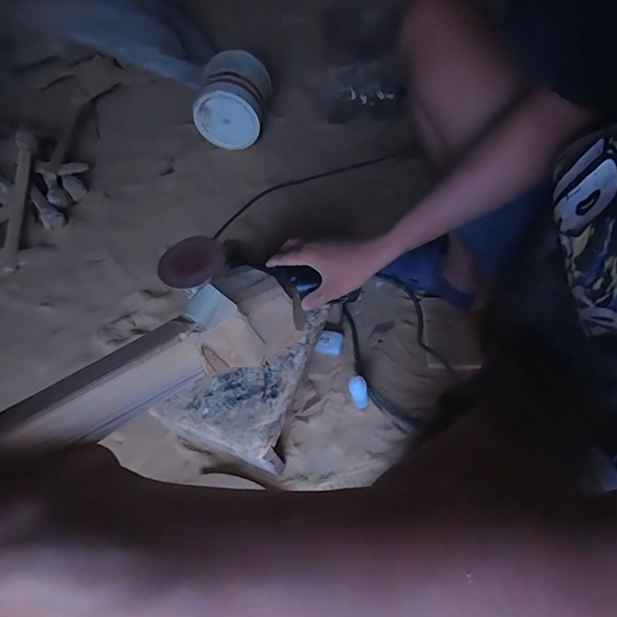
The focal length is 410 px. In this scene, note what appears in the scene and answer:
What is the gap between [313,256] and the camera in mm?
517

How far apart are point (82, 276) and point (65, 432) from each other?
0.87m

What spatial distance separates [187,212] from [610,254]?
0.90m

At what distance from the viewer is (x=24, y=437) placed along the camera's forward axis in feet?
0.51

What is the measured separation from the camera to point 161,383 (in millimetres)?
185

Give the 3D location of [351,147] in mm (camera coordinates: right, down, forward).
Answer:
(119, -446, 1128)

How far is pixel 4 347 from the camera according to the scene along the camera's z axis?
31.50 inches

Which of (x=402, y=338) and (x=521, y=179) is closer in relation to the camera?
(x=521, y=179)

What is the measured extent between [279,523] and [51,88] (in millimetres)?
1542

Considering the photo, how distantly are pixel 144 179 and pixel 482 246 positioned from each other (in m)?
0.91

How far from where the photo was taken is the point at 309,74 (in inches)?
51.30

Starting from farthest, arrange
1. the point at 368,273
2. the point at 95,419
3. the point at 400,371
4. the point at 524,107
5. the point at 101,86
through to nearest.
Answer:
the point at 101,86 → the point at 400,371 → the point at 368,273 → the point at 524,107 → the point at 95,419

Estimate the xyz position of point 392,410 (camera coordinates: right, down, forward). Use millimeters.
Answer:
(142, 171, 685)

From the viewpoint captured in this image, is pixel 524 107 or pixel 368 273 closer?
pixel 524 107

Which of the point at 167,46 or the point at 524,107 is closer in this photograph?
the point at 524,107

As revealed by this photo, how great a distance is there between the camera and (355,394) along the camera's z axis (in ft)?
2.18

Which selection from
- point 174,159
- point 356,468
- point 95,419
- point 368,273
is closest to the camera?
point 95,419

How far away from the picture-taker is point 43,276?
92.1 cm

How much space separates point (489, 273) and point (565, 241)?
0.750ft

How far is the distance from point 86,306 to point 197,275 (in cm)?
45.0

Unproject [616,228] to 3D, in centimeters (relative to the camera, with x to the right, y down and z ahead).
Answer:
(19.4, -5.0, 25.7)

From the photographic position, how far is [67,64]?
1209 mm

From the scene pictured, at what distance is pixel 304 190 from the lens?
3.471 feet
